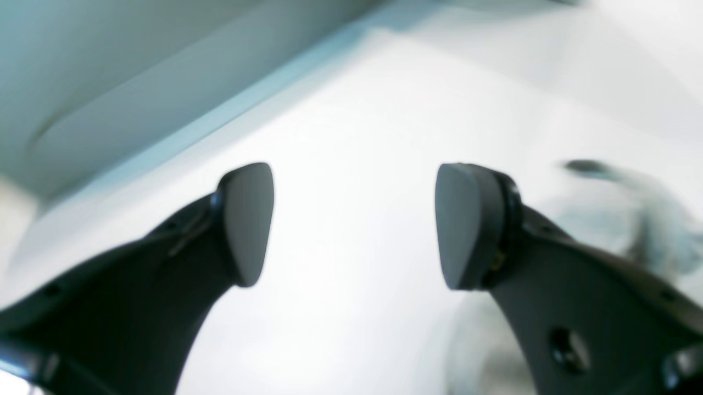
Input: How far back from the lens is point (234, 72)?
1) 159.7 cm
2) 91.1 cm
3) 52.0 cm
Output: 3
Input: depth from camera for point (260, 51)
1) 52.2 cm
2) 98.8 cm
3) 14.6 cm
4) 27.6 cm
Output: 1
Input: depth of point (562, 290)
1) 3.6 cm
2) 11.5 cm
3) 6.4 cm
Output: 3
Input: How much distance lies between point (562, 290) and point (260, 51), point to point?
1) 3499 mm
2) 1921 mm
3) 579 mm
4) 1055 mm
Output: 3
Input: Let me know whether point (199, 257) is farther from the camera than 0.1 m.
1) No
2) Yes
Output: 1
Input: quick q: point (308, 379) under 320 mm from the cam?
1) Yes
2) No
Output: 1
